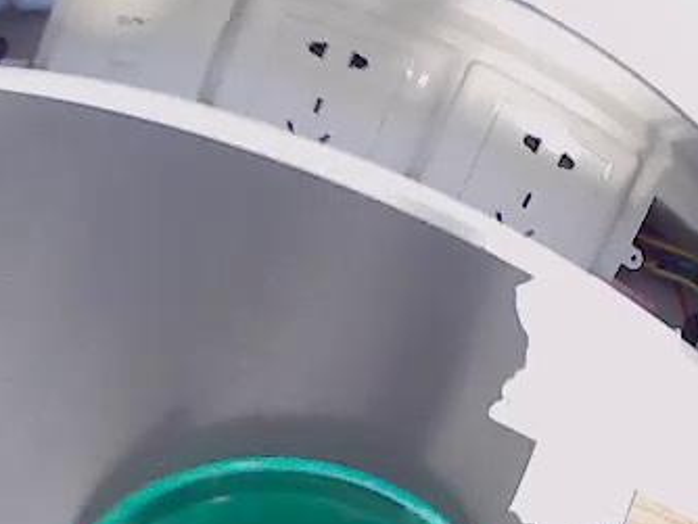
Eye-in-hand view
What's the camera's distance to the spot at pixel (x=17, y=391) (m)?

0.09

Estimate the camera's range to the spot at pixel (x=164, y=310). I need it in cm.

10

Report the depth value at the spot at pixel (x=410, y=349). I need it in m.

0.10

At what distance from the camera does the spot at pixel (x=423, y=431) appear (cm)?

10

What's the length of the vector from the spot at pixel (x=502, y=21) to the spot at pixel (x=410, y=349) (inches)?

5

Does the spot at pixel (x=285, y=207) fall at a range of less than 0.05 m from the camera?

nope

